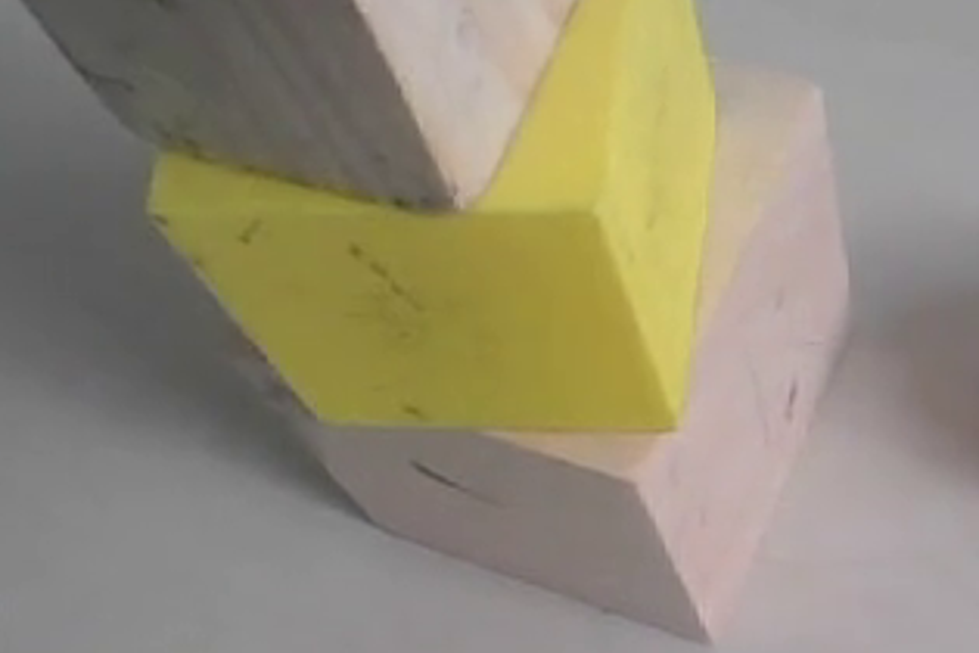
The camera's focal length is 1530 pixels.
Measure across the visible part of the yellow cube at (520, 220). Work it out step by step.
Physical size ≈ 7.9 cm
Edges: (287, 380), (713, 89)
Size in the image = √((713 - 287)² + (380 - 89)²) = 516 px
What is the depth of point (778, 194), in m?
0.251
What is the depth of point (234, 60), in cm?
17.3
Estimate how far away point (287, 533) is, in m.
0.336
